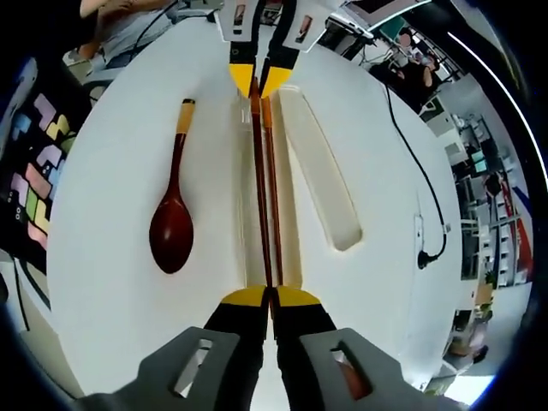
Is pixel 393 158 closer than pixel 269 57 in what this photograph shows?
No

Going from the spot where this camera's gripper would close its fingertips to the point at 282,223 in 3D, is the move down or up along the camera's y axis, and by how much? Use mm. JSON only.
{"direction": "up", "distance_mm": 38}

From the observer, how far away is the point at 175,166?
5.91 inches

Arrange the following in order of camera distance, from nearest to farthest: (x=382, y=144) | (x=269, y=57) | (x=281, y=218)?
(x=269, y=57), (x=281, y=218), (x=382, y=144)

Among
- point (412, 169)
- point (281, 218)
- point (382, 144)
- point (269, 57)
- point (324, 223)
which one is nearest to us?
point (269, 57)

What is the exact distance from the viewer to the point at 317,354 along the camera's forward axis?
0.045 meters

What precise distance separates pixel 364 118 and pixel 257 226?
290 millimetres

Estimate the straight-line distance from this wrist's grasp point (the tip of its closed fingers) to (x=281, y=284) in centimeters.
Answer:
3.8

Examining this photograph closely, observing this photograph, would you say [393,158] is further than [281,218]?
Yes

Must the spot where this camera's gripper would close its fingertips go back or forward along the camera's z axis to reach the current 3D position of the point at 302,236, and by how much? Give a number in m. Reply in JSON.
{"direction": "forward", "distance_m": 0.055}

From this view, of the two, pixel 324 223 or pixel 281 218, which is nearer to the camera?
pixel 281 218

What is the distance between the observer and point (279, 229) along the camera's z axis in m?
0.173

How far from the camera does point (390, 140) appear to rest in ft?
0.990

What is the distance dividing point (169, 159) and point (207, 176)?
4.4 cm

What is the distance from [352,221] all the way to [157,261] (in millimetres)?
214

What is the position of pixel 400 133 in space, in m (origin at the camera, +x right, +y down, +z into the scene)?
(0.301, -0.168, 0.320)

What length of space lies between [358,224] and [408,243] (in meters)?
0.143

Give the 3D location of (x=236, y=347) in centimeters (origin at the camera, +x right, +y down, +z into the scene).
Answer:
(-1.2, 5.1, 4.9)

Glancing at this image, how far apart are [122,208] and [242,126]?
0.155 meters

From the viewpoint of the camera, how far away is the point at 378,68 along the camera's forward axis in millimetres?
1157

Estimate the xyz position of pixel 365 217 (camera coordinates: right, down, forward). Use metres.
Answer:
(0.126, 0.018, 0.220)

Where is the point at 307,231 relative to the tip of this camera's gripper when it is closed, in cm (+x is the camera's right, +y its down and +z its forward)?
(2.7, -2.7, 5.9)

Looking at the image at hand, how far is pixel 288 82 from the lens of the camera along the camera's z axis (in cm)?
23.9

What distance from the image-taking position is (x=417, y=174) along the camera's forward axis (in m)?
0.322

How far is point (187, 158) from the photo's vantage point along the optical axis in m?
0.162

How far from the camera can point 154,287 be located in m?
0.124

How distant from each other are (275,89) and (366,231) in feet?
0.666
